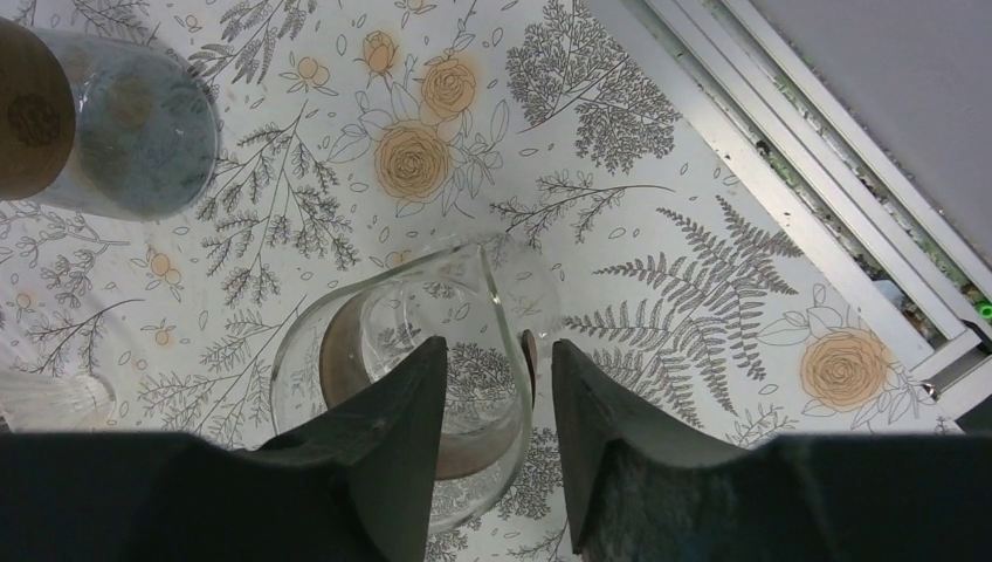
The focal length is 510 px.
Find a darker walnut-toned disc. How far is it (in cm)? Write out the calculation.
Pixel: (35, 96)
Endpoints: (37, 38), (37, 192)
Apparent size = 192 - 38 = 154 px
True size ~ 5.8 cm
Depth = focal length * true size / apparent size = 510 * 5.8 / 154 = 19.2 cm
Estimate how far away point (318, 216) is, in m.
0.27
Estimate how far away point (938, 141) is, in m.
0.26
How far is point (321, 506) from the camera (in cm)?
5.1
